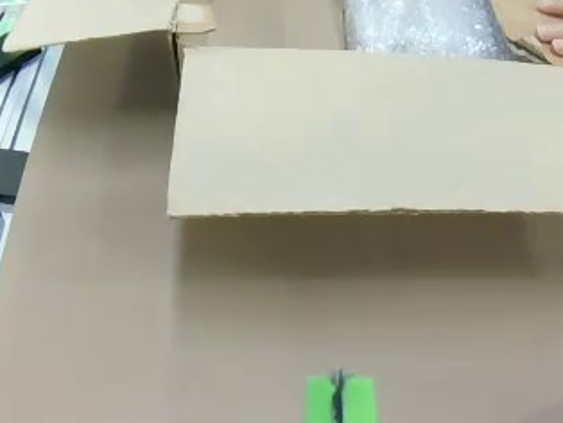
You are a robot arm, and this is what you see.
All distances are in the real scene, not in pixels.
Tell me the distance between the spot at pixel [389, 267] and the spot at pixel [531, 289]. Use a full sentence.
A string stretched from the spot at pixel [389, 267] to the spot at pixel [531, 289] would measure 10.0 centimetres.
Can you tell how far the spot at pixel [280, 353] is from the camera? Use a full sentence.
Measured from the camera, the spot at pixel [280, 353] is 37.6 centimetres away.
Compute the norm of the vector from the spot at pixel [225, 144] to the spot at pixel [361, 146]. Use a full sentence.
The estimated distance from the spot at pixel [361, 146] to the spot at pixel [225, 144] is 7.4 centimetres.
